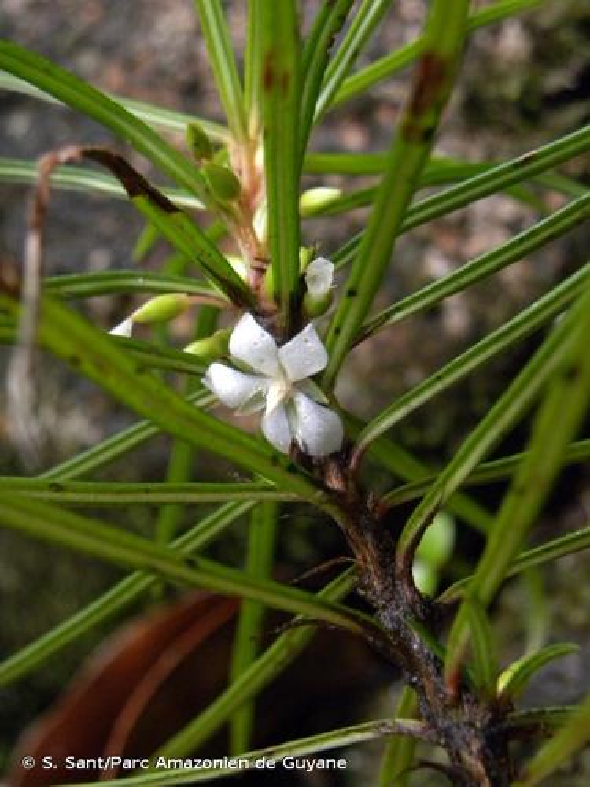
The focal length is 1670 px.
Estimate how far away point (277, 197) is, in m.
0.119
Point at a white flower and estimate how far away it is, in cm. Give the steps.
Pixel: (279, 387)
Opposite edges: (232, 334), (335, 450)
Size in the image = √((335 - 232)² + (450 - 334)²) = 155 px
Real size ≈ 1.2 cm
Depth = focal length · real size / size in the image = 1670 · 1.2 / 155 = 12.9 cm
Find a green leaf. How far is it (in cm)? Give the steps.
Pixel: (252, 616)
Opposite edges: (236, 751), (268, 502)
Size in the image = √((268 - 236)² + (751 - 502)²) = 251 px
Real size ≈ 2.5 cm
Depth = focal length · real size / size in the image = 1670 · 2.5 / 251 = 16.6 cm
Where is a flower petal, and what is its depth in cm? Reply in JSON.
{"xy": [317, 427], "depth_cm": 12.8}
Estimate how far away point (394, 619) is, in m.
0.129
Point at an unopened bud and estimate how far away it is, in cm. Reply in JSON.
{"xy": [318, 287], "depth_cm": 13.0}
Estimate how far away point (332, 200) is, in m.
0.152
